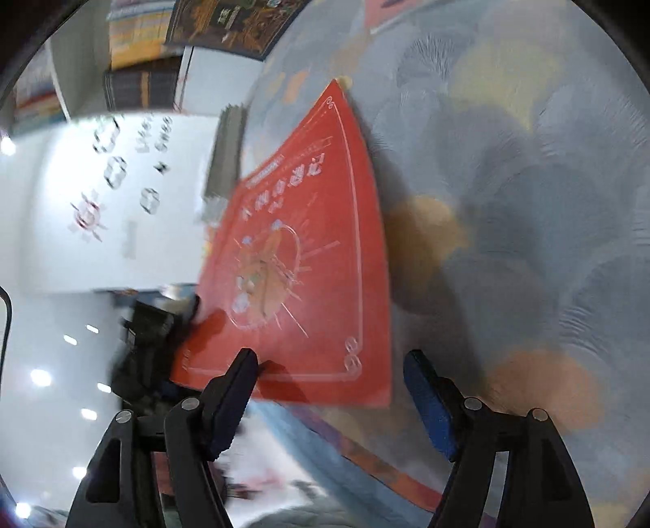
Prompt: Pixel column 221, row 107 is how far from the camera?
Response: 530mm

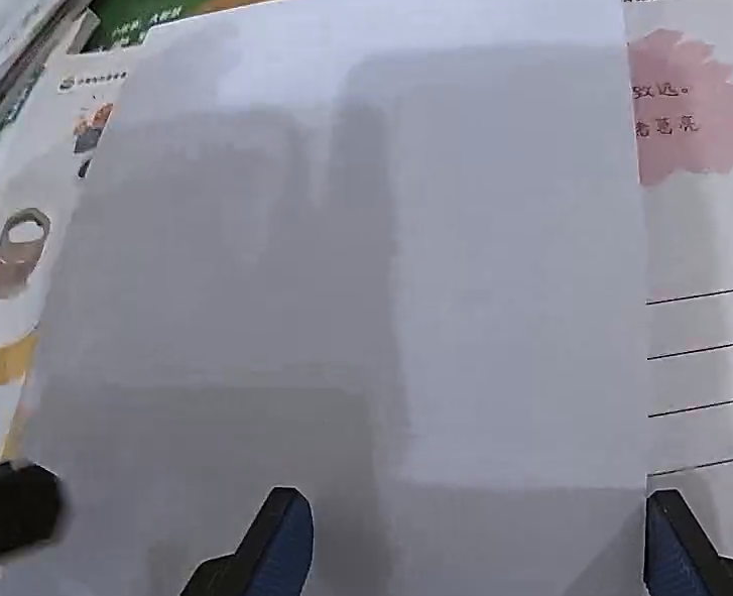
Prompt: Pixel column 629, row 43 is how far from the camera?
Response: 159mm

